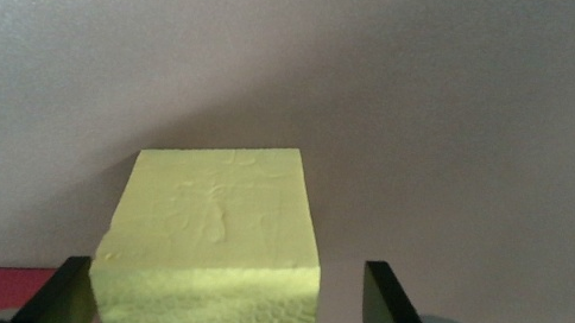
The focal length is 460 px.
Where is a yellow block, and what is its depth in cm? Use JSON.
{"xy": [204, 271], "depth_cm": 11.9}
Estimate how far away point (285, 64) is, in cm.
16.5
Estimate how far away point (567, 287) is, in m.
0.216
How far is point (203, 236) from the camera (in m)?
0.130
